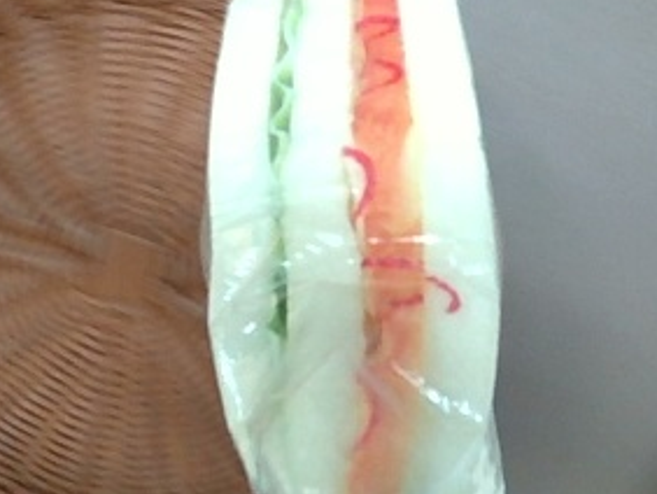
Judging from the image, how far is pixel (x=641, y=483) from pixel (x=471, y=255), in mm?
approximately 306 millimeters
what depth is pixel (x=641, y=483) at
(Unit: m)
approximately 0.399 meters
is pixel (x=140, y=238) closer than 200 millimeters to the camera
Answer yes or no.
no
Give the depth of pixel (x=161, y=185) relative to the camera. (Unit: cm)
approximately 38.4 centimeters
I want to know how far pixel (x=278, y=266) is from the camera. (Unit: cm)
approximately 14.4 centimeters
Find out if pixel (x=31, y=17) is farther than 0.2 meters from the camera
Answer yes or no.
yes
